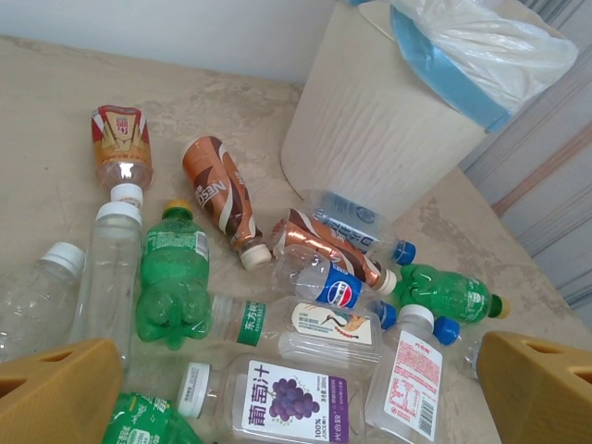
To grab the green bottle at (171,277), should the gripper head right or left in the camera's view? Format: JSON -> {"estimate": "left"}
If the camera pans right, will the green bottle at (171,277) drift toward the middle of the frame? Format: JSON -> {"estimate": "no"}
